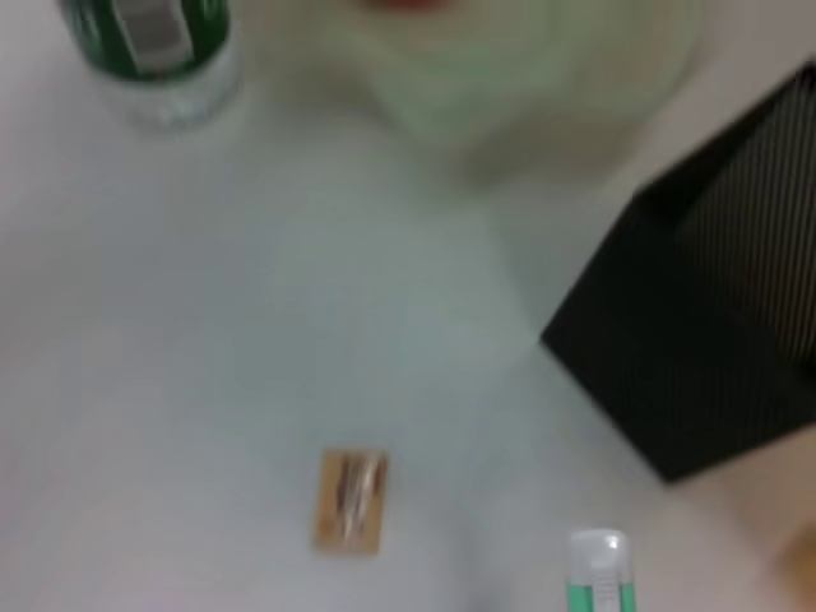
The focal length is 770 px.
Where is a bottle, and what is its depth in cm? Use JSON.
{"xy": [160, 56], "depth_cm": 28.0}
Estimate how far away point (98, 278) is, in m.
0.293
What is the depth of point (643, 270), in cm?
21.1
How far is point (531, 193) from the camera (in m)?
0.316
